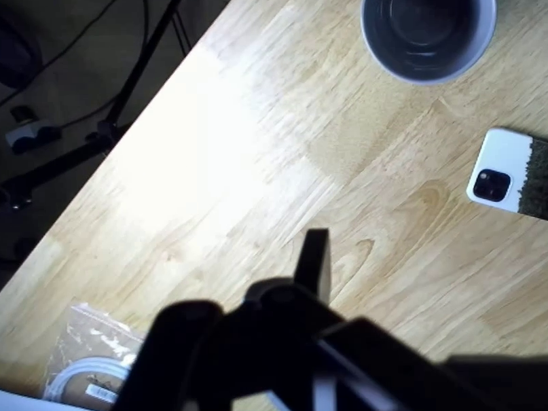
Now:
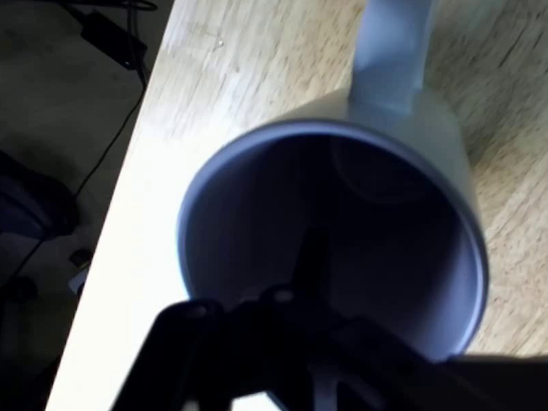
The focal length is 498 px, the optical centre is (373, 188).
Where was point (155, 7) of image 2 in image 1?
out of view
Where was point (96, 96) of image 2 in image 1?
out of view
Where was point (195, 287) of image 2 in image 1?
[366, 8]
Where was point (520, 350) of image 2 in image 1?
[458, 158]
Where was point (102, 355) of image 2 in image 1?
[176, 116]
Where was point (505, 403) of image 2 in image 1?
on the gripper
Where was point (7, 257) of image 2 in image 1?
out of view
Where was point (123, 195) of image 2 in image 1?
[240, 1]
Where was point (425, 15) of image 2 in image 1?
out of view
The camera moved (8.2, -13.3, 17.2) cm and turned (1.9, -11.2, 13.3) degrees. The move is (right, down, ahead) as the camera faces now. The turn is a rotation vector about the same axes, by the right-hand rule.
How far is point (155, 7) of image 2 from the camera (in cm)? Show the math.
Match in image 1: out of view, so can't triangulate
Estimated depth ~ 95.2 cm
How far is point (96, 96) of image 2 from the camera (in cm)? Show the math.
Match in image 1: out of view, so can't triangulate
Estimated depth ~ 105.6 cm
